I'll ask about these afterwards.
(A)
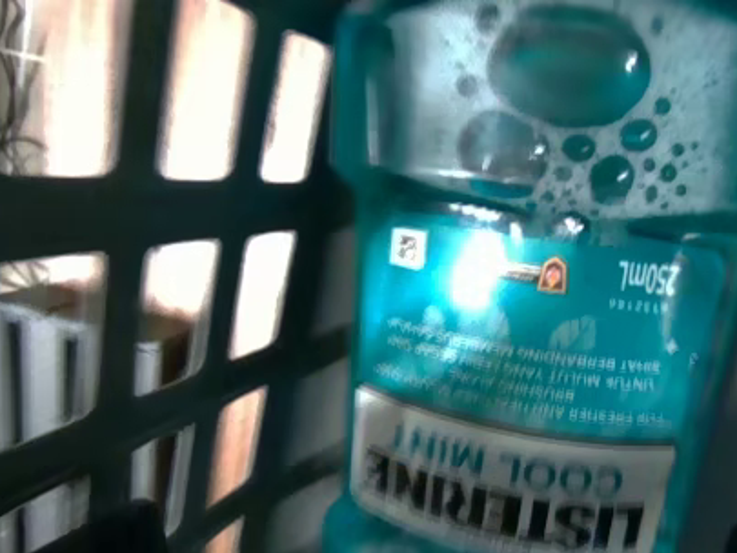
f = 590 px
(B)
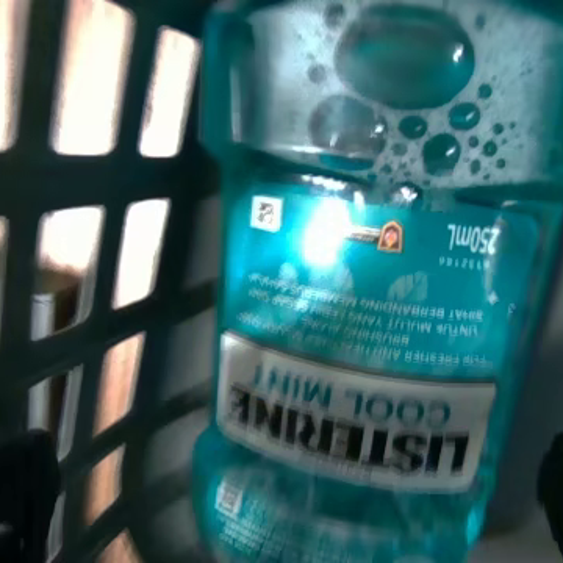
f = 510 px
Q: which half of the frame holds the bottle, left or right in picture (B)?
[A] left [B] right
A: [B]
